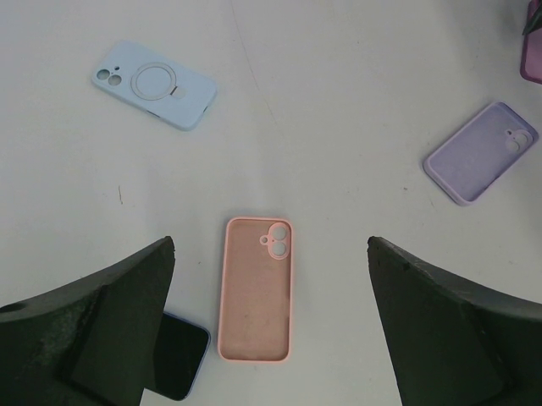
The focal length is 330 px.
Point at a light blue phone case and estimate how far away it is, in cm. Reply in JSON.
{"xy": [153, 85], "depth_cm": 41.4}
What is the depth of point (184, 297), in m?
0.35
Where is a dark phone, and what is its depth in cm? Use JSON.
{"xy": [176, 368], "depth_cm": 32.8}
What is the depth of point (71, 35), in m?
0.44
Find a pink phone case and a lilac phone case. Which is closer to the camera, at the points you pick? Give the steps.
Pink phone case: at (256, 289), depth ≈ 35.7 cm
Lilac phone case: at (481, 152), depth ≈ 41.2 cm
Compare the depths: 35.7 < 41.2
Closer: pink phone case
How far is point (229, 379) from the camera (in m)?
0.33
